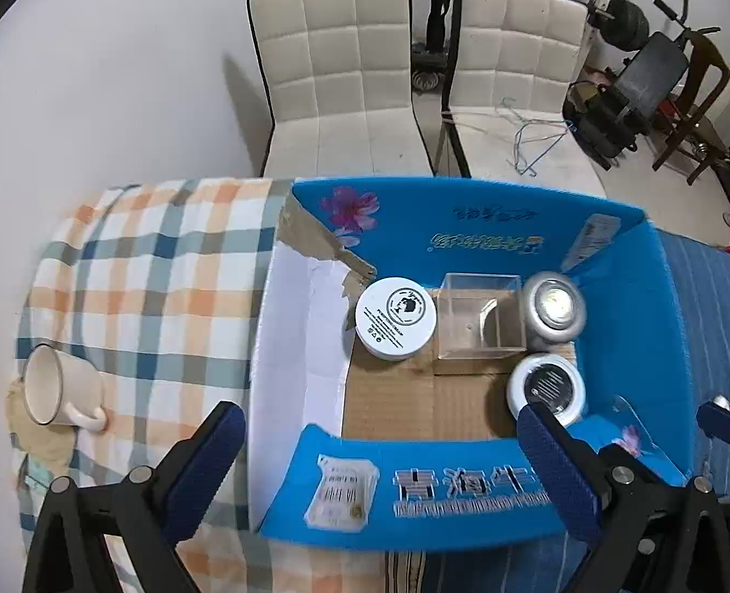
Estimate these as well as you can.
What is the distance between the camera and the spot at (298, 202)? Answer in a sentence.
The estimated depth of the spot at (298, 202) from the camera is 25.2 cm.
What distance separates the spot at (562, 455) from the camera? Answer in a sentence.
The photo places the spot at (562, 455) at a depth of 7.0 cm.
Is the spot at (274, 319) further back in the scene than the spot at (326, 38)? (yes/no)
no
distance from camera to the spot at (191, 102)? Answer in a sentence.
The distance from the camera to the spot at (191, 102) is 64.8 cm.
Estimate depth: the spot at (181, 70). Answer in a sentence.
The distance from the camera to the spot at (181, 70) is 56.5 cm.
